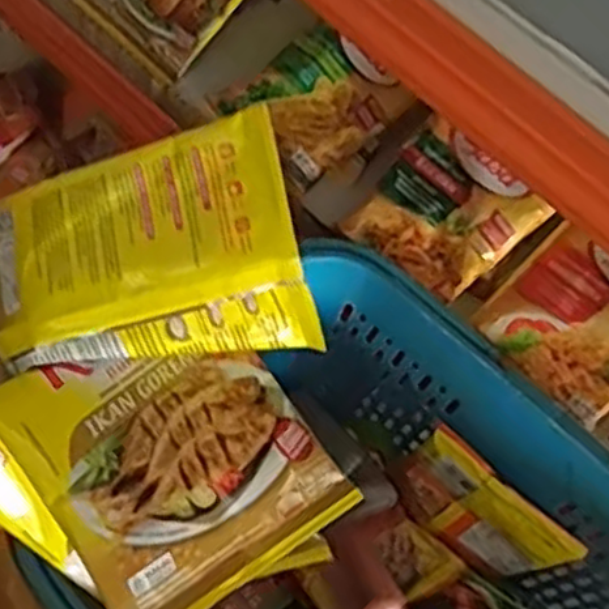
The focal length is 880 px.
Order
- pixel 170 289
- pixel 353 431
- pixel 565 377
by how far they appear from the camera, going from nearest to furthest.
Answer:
1. pixel 170 289
2. pixel 565 377
3. pixel 353 431

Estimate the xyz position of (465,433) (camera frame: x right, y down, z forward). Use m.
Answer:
(0.103, 0.083, 0.580)

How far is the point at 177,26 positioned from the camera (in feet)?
2.098

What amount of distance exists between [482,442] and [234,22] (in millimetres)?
353

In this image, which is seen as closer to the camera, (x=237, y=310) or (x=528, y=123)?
(x=237, y=310)

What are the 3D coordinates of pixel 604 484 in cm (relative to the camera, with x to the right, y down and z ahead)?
(17.2, 10.4, 52.3)

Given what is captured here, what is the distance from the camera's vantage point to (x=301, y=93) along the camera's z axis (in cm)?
60.9

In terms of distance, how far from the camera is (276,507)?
0.315 meters

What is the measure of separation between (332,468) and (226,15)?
40.4cm

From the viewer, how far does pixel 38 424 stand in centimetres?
29.1

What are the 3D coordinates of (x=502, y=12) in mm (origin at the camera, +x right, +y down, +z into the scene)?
(75, -112, 352)

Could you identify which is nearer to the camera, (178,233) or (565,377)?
(178,233)

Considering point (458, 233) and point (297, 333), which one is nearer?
point (297, 333)

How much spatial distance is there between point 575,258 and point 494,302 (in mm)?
58

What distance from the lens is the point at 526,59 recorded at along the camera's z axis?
35.7 cm

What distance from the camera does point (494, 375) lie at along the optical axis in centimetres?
53.9

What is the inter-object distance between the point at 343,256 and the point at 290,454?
245 millimetres

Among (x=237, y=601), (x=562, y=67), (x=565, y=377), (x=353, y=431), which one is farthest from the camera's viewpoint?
(x=353, y=431)

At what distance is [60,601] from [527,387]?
11.51 inches

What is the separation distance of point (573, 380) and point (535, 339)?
0.034 metres

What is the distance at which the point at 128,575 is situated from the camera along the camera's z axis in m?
0.279

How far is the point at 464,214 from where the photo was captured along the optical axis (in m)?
0.571

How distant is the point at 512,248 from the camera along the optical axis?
582mm
